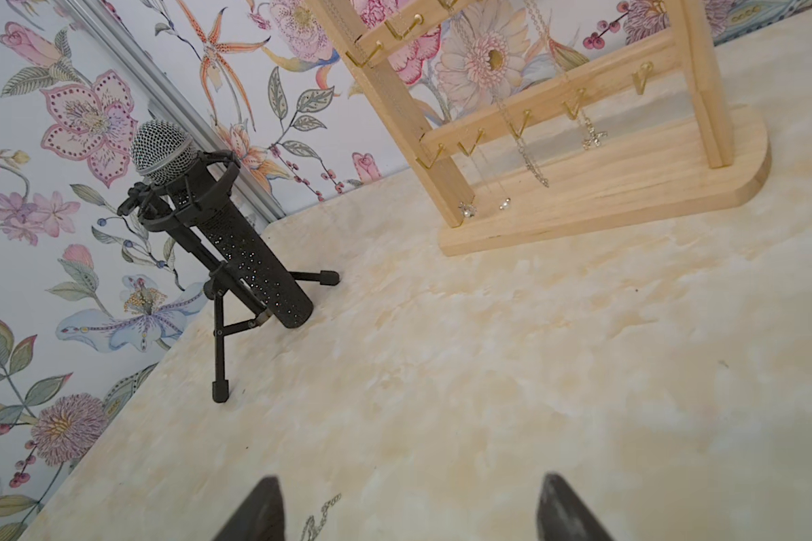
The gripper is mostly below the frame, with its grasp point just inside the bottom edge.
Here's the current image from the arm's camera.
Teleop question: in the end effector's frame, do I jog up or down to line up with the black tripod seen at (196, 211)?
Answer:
Down
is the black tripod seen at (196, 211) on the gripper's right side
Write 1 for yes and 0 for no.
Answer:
0
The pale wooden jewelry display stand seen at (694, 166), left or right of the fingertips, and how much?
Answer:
Right by 0.181 m
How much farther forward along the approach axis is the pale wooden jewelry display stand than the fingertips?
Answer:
0.223 m
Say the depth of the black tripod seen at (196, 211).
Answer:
0.394 m
